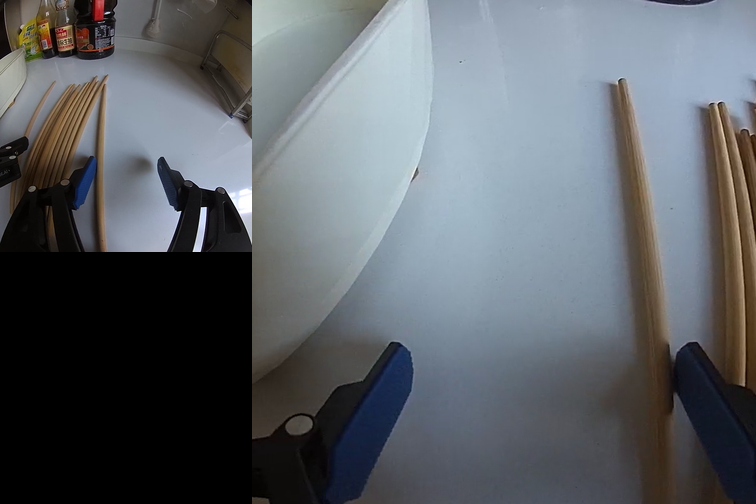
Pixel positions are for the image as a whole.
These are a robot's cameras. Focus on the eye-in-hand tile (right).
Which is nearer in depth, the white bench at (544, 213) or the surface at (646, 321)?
the surface at (646, 321)
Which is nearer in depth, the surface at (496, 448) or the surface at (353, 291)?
the surface at (496, 448)
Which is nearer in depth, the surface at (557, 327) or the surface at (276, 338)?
the surface at (276, 338)
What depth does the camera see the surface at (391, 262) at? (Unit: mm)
approximately 148 millimeters
